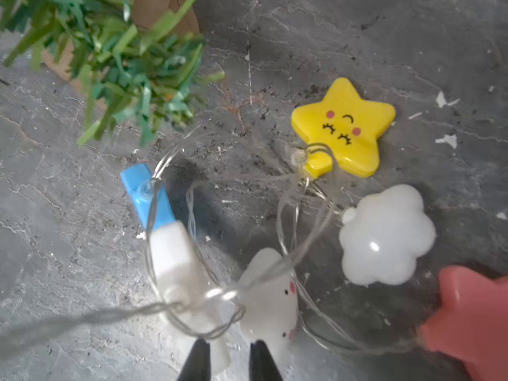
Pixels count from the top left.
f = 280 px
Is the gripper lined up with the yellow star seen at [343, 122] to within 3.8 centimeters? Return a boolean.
False

